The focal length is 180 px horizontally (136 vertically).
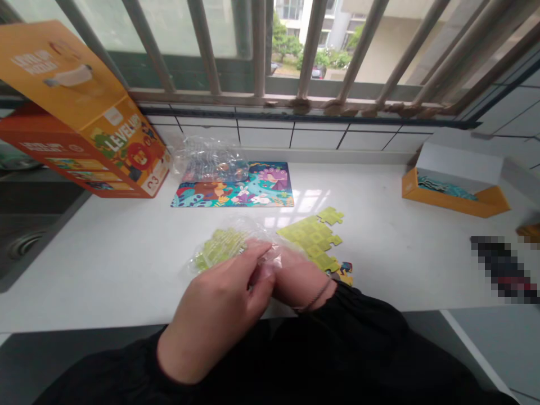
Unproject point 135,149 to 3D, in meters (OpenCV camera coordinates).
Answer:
(-0.290, -0.154, 0.405)

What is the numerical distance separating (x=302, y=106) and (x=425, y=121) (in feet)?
1.129

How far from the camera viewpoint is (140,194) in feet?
1.483

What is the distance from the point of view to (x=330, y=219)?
0.444 meters

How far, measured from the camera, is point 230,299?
176 millimetres

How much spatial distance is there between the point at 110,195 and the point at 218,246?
0.354 m

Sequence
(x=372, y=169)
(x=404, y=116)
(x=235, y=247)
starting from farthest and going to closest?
(x=372, y=169) → (x=404, y=116) → (x=235, y=247)

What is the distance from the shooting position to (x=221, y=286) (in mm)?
181

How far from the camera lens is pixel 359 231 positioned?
0.422 m

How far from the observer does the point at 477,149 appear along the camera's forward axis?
1.592 feet

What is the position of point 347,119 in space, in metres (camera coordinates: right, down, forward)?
(0.204, -0.291, 0.466)

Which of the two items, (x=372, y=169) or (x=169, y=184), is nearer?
(x=169, y=184)

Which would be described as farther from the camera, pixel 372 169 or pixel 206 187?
pixel 372 169

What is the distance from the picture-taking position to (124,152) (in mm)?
371

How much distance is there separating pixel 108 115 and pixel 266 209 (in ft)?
1.247

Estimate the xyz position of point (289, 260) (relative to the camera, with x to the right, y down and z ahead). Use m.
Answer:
(0.028, 0.106, 0.246)

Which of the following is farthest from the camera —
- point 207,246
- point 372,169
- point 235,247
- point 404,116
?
point 372,169

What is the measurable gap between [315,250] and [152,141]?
527 millimetres

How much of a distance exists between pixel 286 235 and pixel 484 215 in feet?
1.791

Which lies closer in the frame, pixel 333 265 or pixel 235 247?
pixel 235 247

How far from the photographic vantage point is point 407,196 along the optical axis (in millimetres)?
500

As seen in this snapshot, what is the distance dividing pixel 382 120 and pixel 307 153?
24.5 centimetres

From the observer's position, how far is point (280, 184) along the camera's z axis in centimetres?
52.4
